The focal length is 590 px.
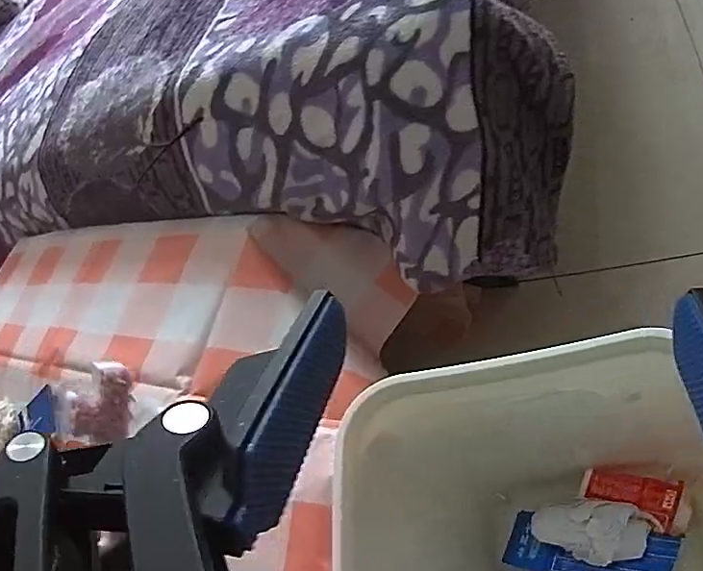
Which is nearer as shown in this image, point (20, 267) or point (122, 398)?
point (122, 398)

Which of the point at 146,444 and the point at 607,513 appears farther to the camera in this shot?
the point at 607,513

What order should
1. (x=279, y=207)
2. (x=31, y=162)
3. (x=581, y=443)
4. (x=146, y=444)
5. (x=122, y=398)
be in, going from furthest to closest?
(x=31, y=162) → (x=279, y=207) → (x=122, y=398) → (x=581, y=443) → (x=146, y=444)

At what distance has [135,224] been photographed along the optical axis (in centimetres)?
60.7

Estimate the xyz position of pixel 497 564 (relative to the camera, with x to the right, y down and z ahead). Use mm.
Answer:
(114, 261, 492)

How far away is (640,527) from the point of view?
1.383 feet

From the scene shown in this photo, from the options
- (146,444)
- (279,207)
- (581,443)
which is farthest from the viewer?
(279,207)

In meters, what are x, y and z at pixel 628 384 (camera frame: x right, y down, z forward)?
(0.166, 0.068, 0.339)

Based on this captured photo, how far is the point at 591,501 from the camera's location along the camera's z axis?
0.449 metres

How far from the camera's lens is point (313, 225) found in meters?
0.554

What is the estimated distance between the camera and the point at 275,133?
0.490 meters

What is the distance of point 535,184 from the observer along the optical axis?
0.477m

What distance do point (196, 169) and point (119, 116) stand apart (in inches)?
4.58

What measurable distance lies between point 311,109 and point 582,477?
1.282 ft

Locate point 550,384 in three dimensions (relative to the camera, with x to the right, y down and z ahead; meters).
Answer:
(0.116, 0.062, 0.342)

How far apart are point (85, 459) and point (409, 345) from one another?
0.601 metres

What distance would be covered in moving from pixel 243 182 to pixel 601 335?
1.284 ft

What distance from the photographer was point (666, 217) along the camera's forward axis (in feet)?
2.006

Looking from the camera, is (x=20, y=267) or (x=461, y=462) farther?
(x=20, y=267)

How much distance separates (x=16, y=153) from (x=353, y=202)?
1.715 feet

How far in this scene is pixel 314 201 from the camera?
0.519m

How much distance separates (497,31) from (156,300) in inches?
14.62

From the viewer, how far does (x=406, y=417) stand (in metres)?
0.375
